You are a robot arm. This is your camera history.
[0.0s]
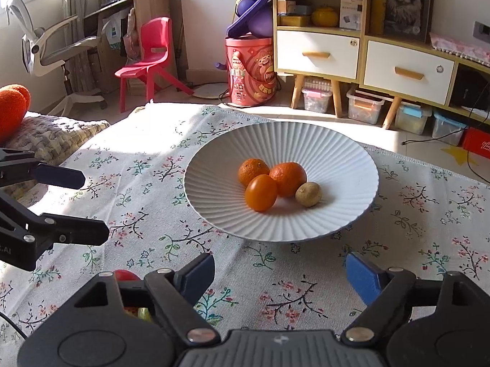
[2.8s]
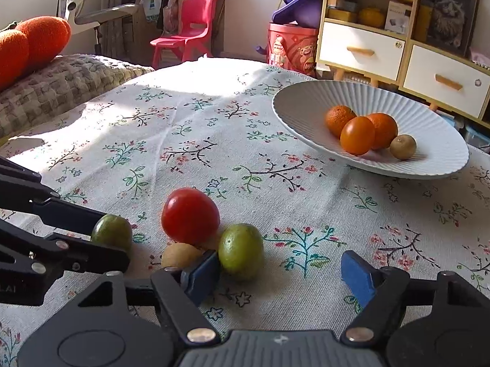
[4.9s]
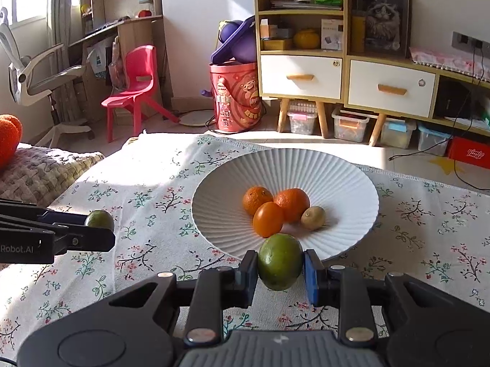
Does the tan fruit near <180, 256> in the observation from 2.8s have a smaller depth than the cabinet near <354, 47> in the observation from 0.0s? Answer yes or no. Yes
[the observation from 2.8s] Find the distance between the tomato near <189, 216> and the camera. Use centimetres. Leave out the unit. 15.2
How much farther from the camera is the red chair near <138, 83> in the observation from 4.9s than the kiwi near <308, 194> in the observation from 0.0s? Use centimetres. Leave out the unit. 106.0
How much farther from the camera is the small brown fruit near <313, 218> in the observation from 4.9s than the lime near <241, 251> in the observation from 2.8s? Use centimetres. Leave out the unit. 14.2
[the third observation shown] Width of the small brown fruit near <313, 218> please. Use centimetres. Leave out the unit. 2.9
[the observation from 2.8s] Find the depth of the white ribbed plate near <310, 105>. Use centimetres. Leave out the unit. 29.2
